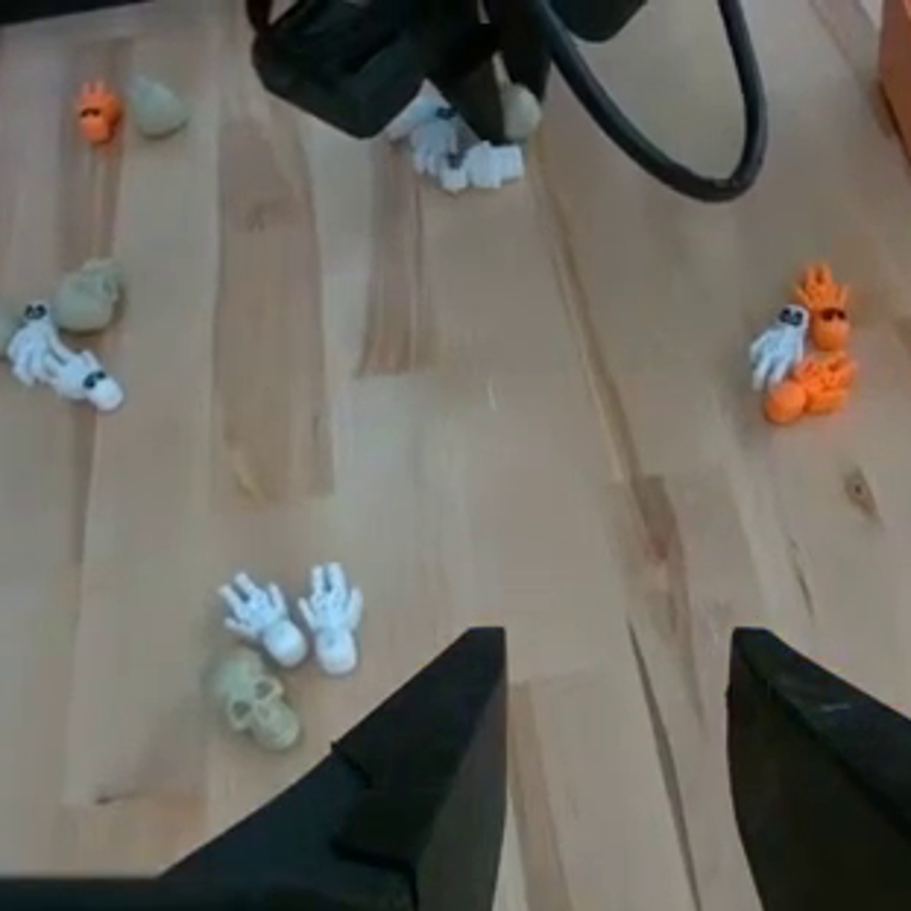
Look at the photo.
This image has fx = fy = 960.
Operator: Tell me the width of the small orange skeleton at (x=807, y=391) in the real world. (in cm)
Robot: Probably around 3.4 cm.
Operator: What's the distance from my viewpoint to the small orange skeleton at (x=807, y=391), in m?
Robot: Maybe 0.322 m.
